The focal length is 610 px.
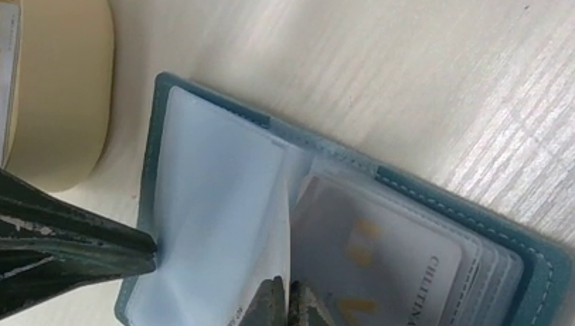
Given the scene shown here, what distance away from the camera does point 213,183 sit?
7.93 inches

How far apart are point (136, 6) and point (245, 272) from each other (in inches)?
5.11

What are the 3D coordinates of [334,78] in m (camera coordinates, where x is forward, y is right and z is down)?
(0.183, 0.014, -0.024)

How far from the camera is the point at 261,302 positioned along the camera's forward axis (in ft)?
0.394

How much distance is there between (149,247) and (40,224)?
0.130ft

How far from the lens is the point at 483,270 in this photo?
13.5 centimetres

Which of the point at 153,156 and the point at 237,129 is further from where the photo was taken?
the point at 153,156

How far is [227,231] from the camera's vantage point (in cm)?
19.4

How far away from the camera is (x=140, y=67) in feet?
0.832

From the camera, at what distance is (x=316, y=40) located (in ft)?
0.619

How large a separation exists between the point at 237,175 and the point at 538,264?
0.313 feet

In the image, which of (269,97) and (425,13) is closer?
(425,13)

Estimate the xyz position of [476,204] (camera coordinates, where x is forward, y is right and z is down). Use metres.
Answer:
(0.148, 0.046, 0.010)

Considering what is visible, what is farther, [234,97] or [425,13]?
[234,97]

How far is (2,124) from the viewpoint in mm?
327

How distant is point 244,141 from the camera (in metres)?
0.192

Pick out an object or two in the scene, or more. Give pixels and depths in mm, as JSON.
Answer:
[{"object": "tan tray", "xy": [51, 36], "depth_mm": 239}]
